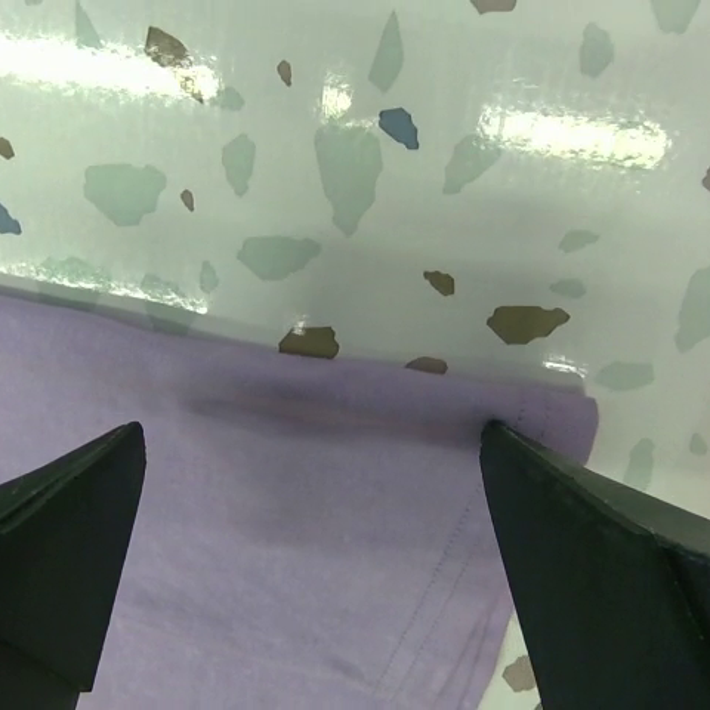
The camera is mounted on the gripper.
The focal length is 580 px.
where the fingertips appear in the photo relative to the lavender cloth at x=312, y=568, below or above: above
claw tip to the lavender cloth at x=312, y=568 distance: 6.3 cm
